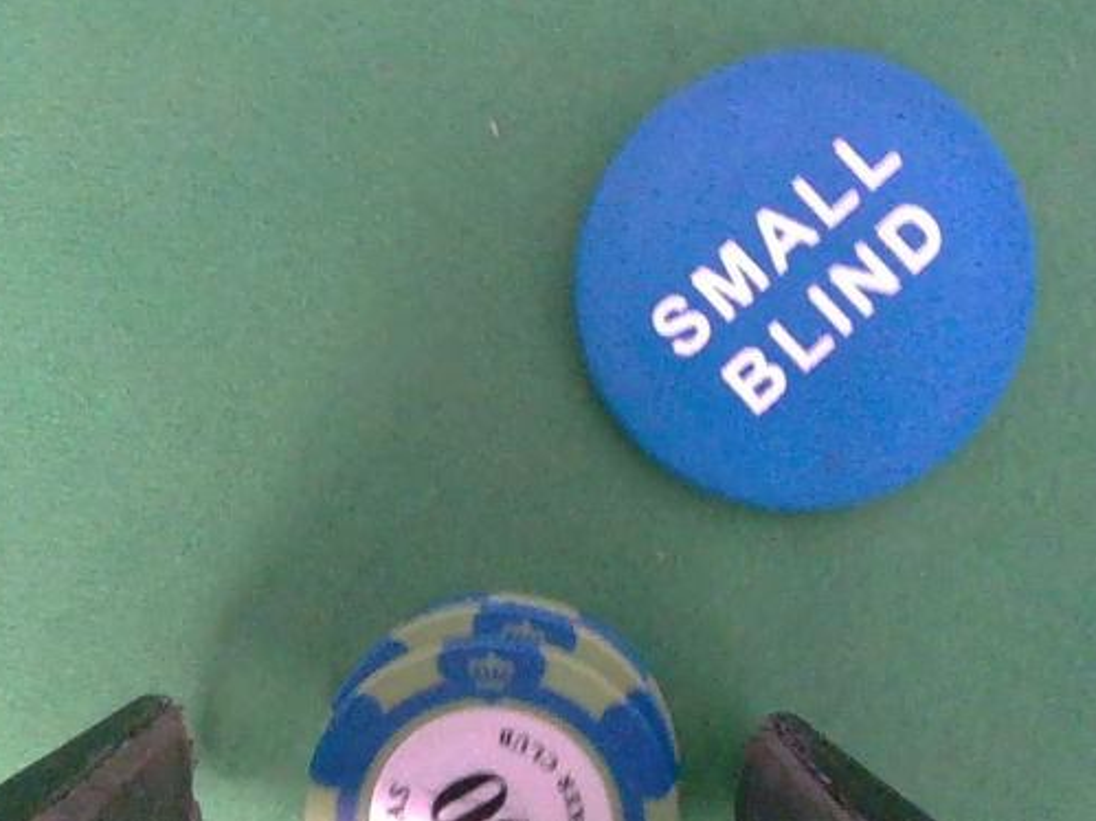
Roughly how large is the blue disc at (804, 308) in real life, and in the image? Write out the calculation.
Physical size ≈ 4.8 cm
Edge pixels: (804, 51), (804, 508)
Size in pixels = 508 - 51 = 457 px
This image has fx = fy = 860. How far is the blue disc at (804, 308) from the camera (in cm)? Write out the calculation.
Distance = focal length × physical size / size in pixels = 860 × 4.8 / 457 = 9.0 cm
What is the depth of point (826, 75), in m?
0.09
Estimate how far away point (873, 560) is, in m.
0.10
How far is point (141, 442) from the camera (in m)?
0.10
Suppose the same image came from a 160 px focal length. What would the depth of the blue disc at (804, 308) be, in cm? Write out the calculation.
Distance = focal length × physical size / size in pixels = 160 × 4.8 / 457 = 1.7 cm
